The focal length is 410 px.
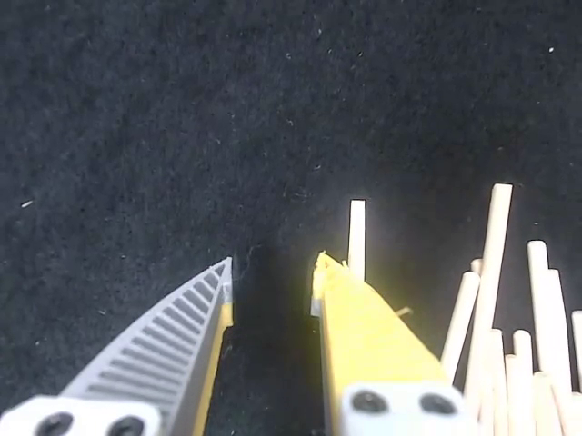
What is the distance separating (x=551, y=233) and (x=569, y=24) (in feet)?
0.24

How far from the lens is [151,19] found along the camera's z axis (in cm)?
12.9

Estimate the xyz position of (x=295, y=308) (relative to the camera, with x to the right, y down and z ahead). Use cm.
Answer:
(0.5, 3.2, 13.8)

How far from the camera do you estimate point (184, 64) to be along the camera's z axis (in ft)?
0.43

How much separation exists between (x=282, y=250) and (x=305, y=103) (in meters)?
0.05

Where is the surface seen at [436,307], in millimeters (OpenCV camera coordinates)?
(55, 33, 145)

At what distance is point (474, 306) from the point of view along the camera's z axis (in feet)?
0.48

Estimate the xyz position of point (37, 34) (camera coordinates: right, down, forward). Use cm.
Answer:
(-7.4, -5.4, 12.6)

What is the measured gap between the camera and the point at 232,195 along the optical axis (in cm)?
13.4

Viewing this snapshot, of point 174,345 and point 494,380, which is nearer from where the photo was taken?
point 174,345

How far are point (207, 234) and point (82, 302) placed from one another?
0.145 ft

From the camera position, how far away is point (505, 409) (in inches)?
5.50

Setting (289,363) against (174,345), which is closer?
(174,345)

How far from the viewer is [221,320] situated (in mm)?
114

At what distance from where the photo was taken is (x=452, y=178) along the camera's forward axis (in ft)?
0.47

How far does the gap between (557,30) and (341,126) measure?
0.08 meters

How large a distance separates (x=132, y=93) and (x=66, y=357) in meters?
0.09

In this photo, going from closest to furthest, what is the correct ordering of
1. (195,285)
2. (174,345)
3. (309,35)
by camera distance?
(174,345) → (195,285) → (309,35)

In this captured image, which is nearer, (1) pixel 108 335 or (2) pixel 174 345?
(2) pixel 174 345

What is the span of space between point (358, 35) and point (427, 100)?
3.2 centimetres

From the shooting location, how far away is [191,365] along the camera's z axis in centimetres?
8.7

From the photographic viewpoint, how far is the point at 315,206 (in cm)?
13.8

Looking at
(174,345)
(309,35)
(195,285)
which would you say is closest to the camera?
(174,345)
